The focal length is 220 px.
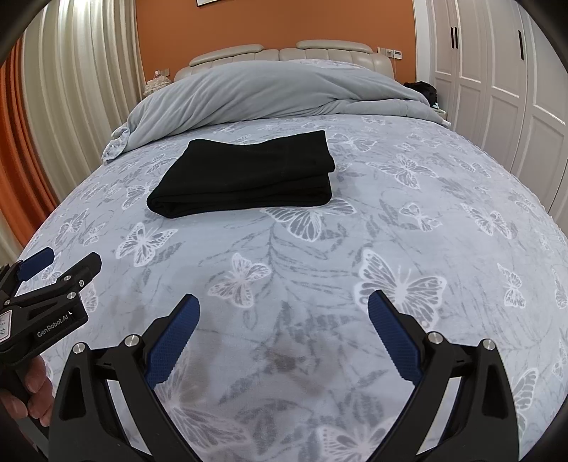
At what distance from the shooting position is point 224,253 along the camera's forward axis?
10.40 inches

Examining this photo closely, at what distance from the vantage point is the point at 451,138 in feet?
1.984

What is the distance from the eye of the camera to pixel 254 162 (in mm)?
342

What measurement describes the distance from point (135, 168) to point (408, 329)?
2.521 ft

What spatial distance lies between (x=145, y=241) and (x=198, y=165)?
162 mm

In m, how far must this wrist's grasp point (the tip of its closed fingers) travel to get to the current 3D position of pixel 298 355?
0.080

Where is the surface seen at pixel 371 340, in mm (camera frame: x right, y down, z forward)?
(80, 99, 166)

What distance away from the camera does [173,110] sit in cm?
71.5

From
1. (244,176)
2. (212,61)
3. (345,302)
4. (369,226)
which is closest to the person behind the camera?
(345,302)

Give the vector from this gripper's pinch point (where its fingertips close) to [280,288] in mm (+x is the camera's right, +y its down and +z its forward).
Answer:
(-3, 23, 90)

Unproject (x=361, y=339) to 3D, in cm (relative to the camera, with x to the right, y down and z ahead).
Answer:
(7.1, 9.7, 16.9)

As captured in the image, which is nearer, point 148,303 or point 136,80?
point 148,303

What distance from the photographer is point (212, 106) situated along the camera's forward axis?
729 mm

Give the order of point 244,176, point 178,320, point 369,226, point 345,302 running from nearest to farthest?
point 178,320 < point 345,302 < point 369,226 < point 244,176

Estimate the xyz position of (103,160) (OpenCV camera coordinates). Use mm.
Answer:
(-808, -320, 700)

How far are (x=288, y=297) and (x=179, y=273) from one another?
0.138 metres

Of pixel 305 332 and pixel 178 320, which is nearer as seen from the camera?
pixel 178 320

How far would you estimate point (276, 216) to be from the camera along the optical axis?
31.0cm

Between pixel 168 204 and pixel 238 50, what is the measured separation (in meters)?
1.711

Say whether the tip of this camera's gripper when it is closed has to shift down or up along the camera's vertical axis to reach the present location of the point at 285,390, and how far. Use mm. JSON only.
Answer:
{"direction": "down", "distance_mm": 92}

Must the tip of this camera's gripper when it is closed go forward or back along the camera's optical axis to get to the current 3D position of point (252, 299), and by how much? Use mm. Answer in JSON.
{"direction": "forward", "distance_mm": 83}

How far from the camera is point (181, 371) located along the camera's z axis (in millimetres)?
154

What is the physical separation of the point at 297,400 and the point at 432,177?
45.7cm

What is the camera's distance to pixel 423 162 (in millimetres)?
432

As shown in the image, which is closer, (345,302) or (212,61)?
(345,302)

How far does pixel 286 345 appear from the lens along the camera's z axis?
0.174 m
